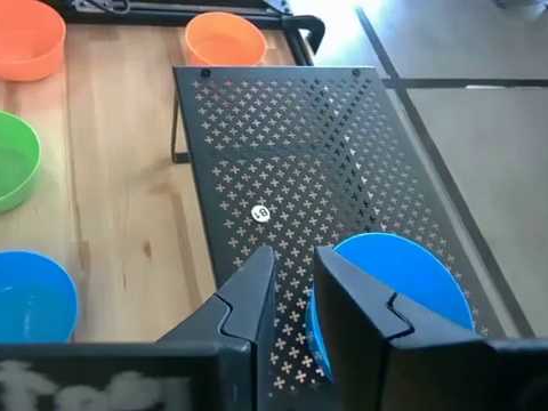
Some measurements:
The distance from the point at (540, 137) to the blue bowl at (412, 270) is 2.613 m.
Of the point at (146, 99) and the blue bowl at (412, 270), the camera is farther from the point at (146, 99).
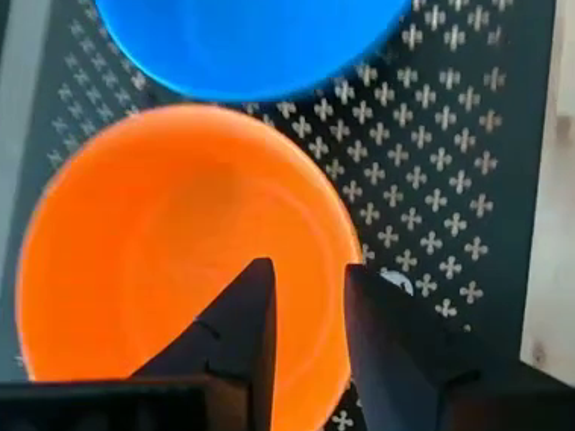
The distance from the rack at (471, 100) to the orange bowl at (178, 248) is 0.132 m.
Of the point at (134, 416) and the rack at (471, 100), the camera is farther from the rack at (471, 100).
